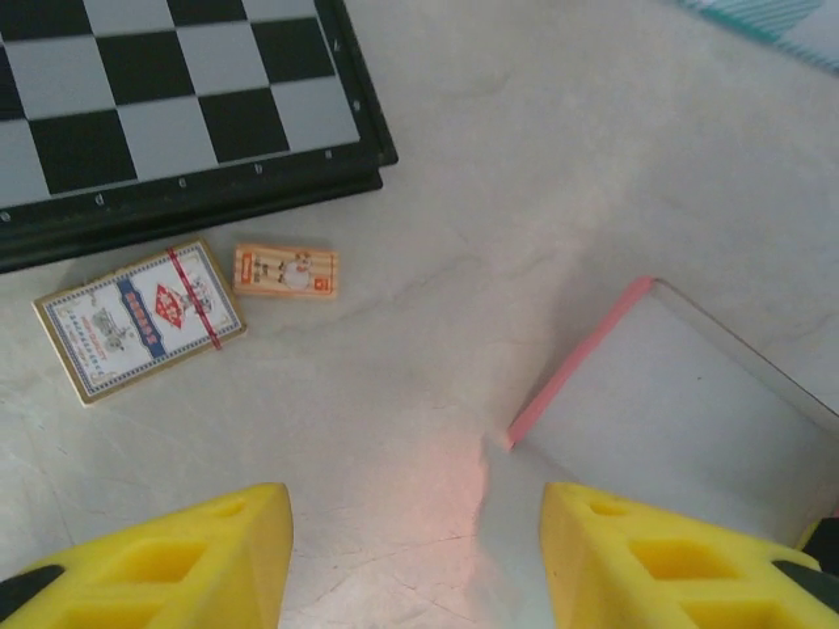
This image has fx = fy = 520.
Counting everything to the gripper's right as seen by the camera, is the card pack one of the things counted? no
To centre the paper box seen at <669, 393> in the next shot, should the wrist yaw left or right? right
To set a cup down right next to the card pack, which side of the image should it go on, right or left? left
